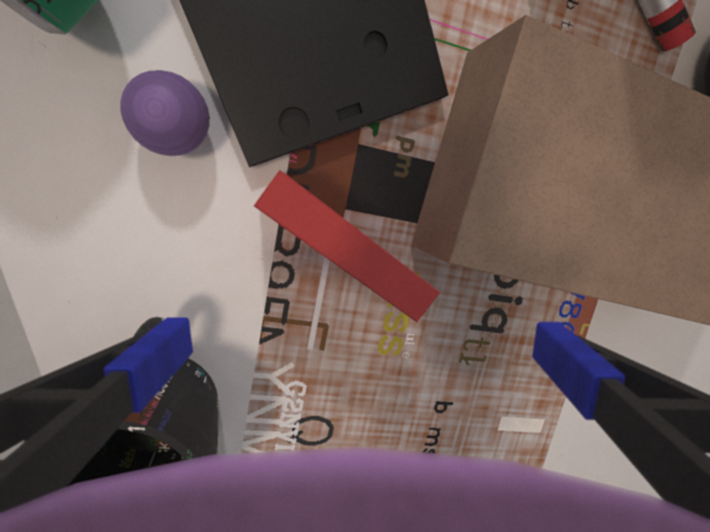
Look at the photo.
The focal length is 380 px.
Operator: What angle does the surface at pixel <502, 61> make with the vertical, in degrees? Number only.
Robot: 0
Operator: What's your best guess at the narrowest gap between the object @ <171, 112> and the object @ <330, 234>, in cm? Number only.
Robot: 3.9
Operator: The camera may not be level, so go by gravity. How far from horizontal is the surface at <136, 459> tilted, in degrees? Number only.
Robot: 82
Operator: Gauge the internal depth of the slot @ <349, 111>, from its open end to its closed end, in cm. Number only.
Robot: 0.5
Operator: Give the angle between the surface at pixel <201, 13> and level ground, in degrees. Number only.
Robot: 0
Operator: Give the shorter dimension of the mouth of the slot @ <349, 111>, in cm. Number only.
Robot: 0.6
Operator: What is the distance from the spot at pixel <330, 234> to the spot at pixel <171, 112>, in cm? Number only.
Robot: 9.2
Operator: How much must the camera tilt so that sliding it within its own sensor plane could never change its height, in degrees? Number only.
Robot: 18
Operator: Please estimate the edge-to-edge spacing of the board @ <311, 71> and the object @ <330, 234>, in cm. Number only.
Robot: 0.8
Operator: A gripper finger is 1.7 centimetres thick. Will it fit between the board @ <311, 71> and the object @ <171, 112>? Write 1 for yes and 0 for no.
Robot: 0
